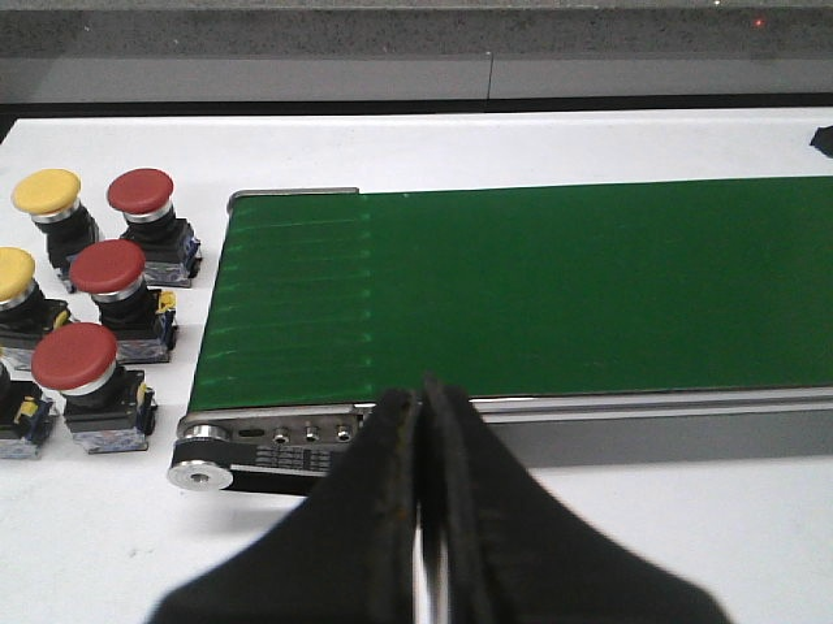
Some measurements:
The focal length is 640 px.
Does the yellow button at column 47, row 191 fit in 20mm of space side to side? no
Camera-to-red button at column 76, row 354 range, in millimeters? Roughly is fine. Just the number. 305
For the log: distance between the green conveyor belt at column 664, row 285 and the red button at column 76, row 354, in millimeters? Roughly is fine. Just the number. 297
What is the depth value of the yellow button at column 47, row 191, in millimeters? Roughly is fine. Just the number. 382
